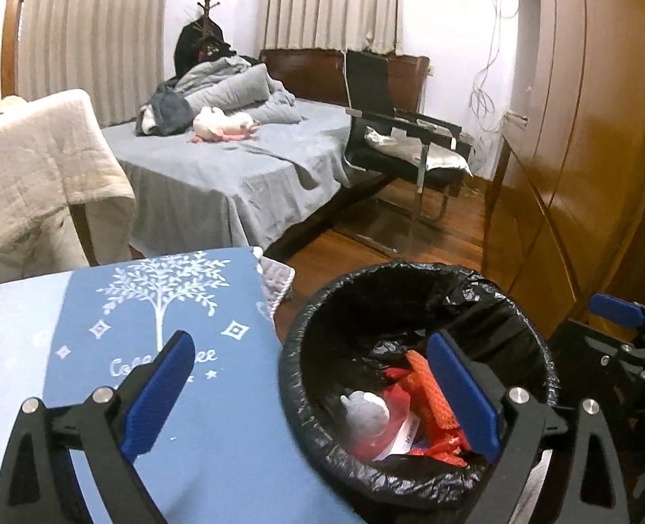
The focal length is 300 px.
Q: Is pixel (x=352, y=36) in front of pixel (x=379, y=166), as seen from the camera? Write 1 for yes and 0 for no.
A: 0
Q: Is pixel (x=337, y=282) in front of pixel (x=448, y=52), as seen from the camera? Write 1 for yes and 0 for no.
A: 1
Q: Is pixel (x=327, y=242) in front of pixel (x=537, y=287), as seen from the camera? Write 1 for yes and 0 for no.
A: 0
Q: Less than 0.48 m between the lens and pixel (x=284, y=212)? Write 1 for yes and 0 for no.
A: 0
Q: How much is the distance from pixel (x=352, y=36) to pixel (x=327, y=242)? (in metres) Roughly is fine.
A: roughly 2.0 m
